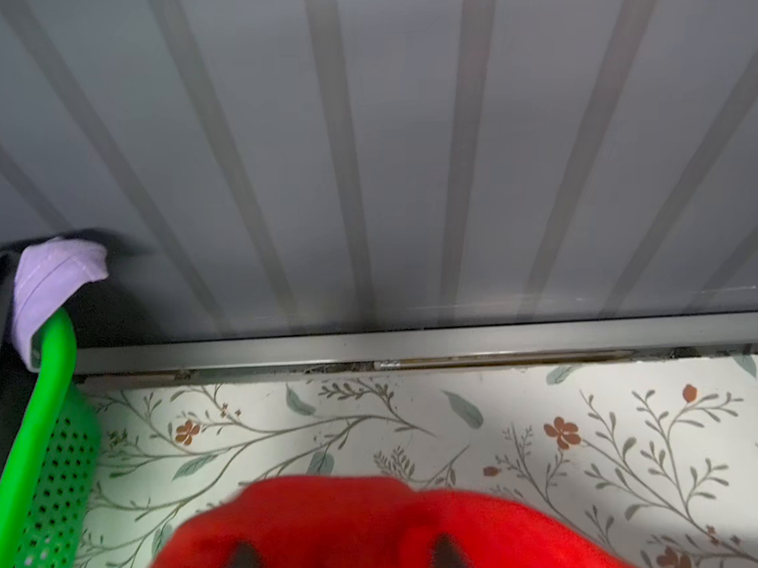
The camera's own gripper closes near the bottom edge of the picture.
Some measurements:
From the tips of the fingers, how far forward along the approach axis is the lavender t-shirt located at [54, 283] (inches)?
5.5in

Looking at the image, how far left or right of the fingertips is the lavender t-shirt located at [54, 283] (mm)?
left 139mm

